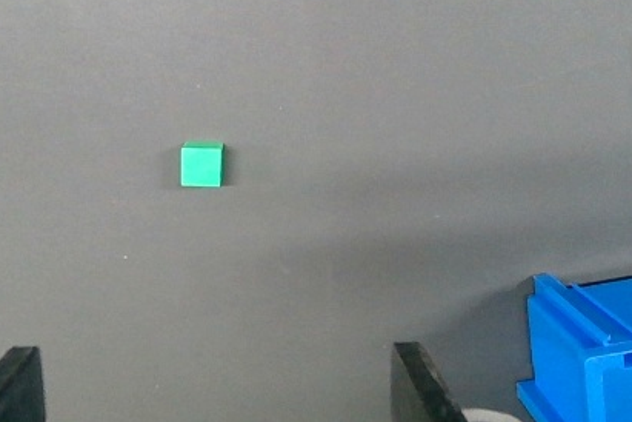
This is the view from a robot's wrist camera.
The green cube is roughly 4.2 cm across.
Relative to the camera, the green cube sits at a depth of 55.2 cm.
